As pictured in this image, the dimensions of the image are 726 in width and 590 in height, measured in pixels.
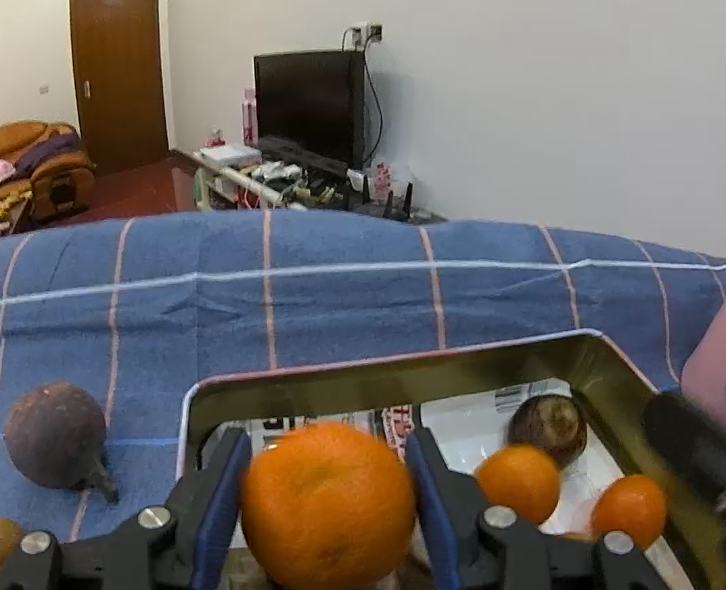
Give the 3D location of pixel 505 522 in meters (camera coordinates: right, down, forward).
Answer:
(0.030, 0.045, 0.072)

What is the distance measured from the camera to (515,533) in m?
0.07

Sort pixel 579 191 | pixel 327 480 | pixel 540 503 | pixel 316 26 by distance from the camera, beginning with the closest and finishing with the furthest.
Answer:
pixel 327 480 → pixel 540 503 → pixel 579 191 → pixel 316 26

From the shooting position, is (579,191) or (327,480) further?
(579,191)

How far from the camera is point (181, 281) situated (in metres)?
0.21

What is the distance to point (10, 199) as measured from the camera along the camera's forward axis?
1.53 metres

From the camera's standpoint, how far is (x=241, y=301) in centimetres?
21.1

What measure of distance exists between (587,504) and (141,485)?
203mm

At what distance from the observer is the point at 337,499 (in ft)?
0.27

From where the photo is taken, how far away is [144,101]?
3.41 meters

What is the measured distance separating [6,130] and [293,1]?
2.79 meters

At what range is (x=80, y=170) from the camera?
2.44 m

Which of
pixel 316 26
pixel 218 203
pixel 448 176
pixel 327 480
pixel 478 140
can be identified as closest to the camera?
pixel 327 480

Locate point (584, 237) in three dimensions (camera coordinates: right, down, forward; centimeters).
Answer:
(15.5, -4.3, 26.0)

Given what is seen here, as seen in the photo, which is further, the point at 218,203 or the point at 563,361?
the point at 218,203

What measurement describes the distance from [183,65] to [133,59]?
66.8 centimetres

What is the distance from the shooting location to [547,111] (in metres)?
0.96

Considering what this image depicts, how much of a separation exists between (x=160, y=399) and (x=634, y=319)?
29.2 centimetres

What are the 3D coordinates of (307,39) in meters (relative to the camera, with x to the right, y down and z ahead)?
(-0.226, -1.192, 1.650)

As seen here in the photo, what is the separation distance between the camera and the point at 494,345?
0.592 ft

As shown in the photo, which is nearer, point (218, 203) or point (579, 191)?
point (579, 191)

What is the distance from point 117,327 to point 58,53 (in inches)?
167.47

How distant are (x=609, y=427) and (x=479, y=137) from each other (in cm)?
114.2
